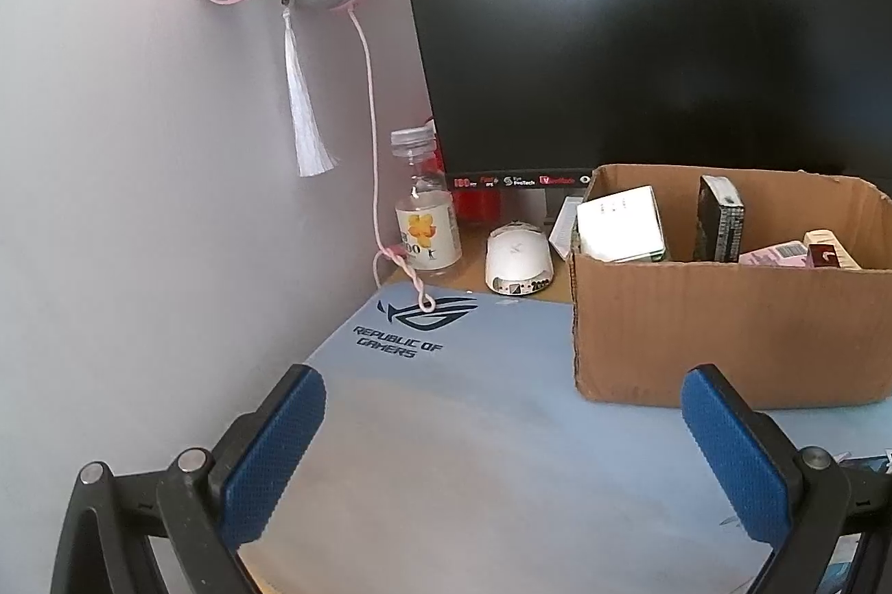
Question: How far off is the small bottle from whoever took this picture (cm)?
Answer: Approximately 37.9 cm

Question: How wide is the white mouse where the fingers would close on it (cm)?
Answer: Approximately 6.0 cm

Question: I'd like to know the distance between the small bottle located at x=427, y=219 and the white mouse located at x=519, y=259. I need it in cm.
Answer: Approximately 9.0 cm

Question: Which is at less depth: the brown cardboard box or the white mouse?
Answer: The brown cardboard box

